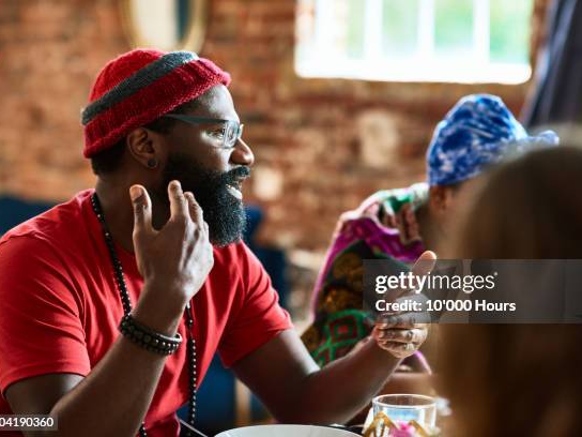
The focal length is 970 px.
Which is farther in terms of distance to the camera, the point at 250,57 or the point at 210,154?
the point at 250,57

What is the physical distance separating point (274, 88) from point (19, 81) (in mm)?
1808

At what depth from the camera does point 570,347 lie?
2.44ft

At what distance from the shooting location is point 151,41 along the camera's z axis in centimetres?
522

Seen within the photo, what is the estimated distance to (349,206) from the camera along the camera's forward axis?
4805 millimetres

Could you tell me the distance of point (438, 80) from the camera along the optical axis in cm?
448

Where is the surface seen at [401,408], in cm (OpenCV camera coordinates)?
(17, 29, 145)

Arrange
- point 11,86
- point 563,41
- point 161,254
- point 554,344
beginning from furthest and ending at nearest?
point 11,86
point 563,41
point 161,254
point 554,344

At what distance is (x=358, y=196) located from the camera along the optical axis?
478 centimetres

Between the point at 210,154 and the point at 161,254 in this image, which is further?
the point at 210,154

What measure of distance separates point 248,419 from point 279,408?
203 centimetres

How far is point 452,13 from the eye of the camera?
15.1 feet

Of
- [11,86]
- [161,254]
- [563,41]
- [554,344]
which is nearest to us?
[554,344]

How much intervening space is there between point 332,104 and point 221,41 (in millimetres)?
705

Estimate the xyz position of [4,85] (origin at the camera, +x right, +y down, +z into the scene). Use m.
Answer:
(-1.74, -0.81, 5.89)

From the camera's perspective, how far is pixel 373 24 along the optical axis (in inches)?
186

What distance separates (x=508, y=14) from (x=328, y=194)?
1.22 m

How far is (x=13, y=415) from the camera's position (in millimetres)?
1506

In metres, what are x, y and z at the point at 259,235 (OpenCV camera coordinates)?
(-0.15, 0.08, 4.62)

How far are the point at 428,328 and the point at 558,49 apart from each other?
216cm

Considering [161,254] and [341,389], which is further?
[341,389]

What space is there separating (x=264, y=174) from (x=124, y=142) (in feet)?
10.5

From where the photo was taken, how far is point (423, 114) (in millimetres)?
4559
